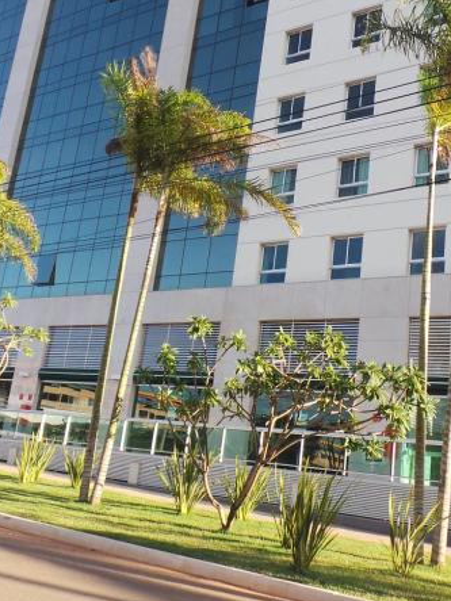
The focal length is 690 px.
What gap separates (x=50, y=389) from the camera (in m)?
30.9

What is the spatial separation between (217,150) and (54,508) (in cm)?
898

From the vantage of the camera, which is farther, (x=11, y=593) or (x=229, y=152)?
(x=229, y=152)

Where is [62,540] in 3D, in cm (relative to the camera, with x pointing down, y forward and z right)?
(341, 998, -230)

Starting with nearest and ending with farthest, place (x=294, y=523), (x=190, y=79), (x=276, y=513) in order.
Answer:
1. (x=294, y=523)
2. (x=276, y=513)
3. (x=190, y=79)

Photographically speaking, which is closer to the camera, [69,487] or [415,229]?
[69,487]

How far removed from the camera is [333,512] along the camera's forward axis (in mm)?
9562

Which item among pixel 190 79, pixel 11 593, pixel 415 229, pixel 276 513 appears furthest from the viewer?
pixel 190 79

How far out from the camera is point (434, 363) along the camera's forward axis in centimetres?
2158

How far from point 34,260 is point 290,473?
20.9m

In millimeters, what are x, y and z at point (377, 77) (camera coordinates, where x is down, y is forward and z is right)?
(-8155, 25049, 5547)

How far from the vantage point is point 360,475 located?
1660 centimetres

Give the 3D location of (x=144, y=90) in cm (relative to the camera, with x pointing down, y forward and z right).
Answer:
(-493, 1609, -190)

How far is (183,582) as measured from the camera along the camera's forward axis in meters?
8.06

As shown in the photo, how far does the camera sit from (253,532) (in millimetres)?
12221

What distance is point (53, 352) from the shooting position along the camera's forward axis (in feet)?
102

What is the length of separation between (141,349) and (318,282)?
27.5 feet

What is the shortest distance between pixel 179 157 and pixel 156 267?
13048 mm

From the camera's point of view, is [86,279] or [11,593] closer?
[11,593]

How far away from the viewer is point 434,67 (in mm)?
13142

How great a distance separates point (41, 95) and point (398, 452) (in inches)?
1193

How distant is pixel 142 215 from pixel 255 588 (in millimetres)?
22940

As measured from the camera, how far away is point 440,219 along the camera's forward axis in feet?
72.7
